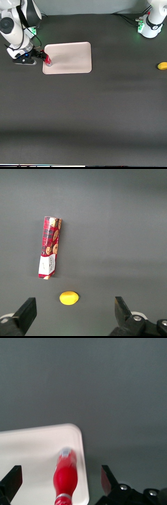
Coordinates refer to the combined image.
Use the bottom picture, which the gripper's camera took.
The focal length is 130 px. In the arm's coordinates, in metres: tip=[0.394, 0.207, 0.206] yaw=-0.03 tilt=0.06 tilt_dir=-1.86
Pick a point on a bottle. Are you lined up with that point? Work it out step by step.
Bottle: at (66, 475)
Where the gripper would land: (66, 426)
Offset right in the image ≈ 0.003 m
Offset up in the image ≈ -0.067 m
Image right, in the arm's axes = (cos(yaw), sin(yaw)) = (cos(-0.03), sin(-0.03)) = (1.000, -0.030)
Image up, in the arm's axes = (-sin(yaw), cos(yaw)) = (0.030, 1.000)
Move = offset right · image right + offset up · image up = 0.003 · (1.000, -0.030) + (-0.067) · (0.030, 1.000) = (0.001, -0.067) m
Target = tip + move = (0.394, 0.207) + (0.001, -0.067) = (0.395, 0.140) m
Length of the move = √(0.001² + (-0.067)²) = 0.067 m
Lined up (within 0.02 m)? 0.067 ≥ 0.02, so no
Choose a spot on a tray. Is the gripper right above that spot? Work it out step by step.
Tray: at (8, 449)
Where the gripper would land: (66, 426)
Offset right in the image ≈ -0.167 m
Offset up in the image ≈ -0.064 m
Image right, in the arm's axes = (cos(yaw), sin(yaw)) = (cos(-0.03), sin(-0.03)) = (1.000, -0.030)
Image up, in the arm's axes = (-sin(yaw), cos(yaw)) = (0.030, 1.000)
Move = offset right · image right + offset up · image up = -0.167 · (1.000, -0.030) + (-0.064) · (0.030, 1.000) = (-0.169, -0.059) m
Target = tip + move = (0.394, 0.207) + (-0.169, -0.059) = (0.225, 0.148) m
Length of the move = √((-0.169)² + (-0.059)²) = 0.179 m
Lined up (within 0.02 m)? 0.179 ≥ 0.02, so no
